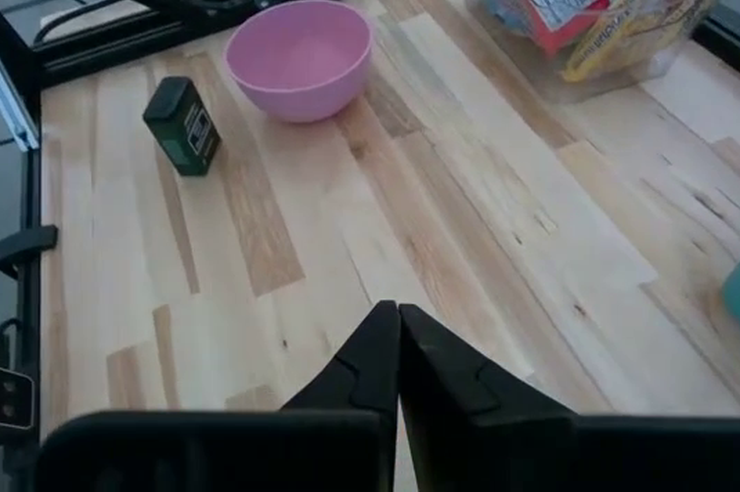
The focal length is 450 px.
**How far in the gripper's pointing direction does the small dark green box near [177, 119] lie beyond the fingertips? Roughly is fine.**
32 cm.

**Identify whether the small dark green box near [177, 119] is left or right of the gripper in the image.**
Left.

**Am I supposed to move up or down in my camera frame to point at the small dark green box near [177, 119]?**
Up.

